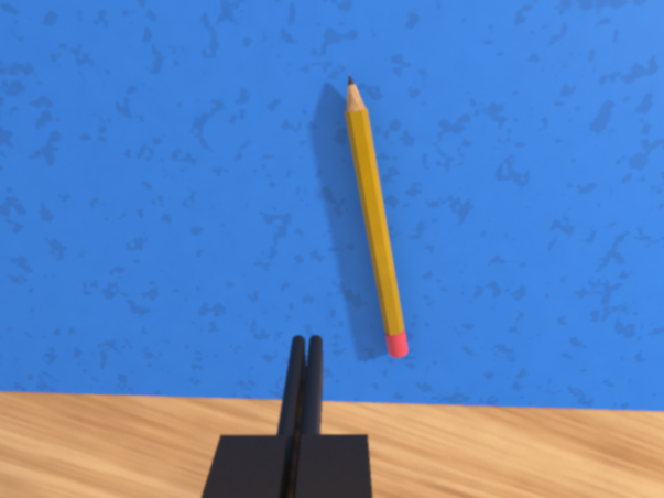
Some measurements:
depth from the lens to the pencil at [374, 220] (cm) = 22.4
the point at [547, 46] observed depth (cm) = 20.5
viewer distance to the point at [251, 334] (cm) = 25.6
